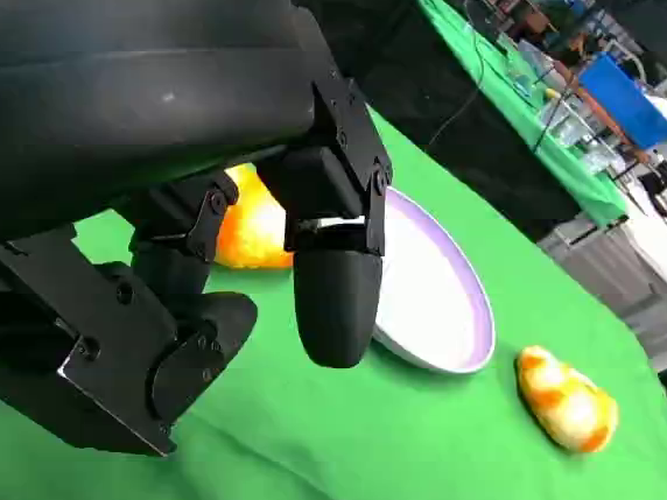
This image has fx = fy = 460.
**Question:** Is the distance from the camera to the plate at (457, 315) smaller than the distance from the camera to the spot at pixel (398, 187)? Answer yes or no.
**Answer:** yes

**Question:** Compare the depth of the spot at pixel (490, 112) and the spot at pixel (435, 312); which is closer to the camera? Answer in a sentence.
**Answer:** That's the spot at pixel (435, 312).

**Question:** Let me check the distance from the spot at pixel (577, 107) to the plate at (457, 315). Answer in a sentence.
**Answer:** That's roughly 33.1 inches.

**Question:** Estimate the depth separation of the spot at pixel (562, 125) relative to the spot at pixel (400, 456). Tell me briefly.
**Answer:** by 27.6 inches

